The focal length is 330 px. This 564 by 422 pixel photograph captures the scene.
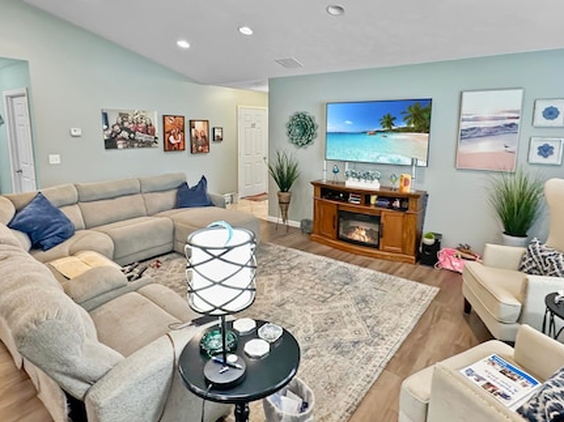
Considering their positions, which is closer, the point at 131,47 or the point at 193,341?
the point at 193,341

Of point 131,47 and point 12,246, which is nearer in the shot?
point 12,246

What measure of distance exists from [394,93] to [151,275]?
144 inches

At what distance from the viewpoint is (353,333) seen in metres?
2.71

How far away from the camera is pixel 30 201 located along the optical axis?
3.42m

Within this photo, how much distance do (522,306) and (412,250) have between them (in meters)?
1.77

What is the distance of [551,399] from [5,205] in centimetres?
401

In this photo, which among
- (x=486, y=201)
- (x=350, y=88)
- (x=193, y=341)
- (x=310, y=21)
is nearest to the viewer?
(x=193, y=341)

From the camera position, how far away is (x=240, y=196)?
24.5 ft

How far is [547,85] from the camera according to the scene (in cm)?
326

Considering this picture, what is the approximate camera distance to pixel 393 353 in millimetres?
2511

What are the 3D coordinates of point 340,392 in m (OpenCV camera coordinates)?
(0.36, 1.09, 2.16)

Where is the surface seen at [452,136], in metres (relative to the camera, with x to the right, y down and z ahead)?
(2.03, -0.91, 3.90)

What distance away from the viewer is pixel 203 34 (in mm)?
3915

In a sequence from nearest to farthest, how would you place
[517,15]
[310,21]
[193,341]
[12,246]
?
[193,341] → [12,246] → [517,15] → [310,21]

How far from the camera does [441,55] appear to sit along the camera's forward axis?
3.58 m

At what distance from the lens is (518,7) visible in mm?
2556

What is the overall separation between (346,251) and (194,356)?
3.28m

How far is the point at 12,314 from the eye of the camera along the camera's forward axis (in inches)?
50.2

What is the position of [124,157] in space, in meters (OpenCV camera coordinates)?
(-2.51, -0.88, 5.31)

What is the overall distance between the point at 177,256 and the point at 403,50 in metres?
3.57

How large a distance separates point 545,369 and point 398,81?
352cm

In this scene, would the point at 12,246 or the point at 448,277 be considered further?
the point at 448,277
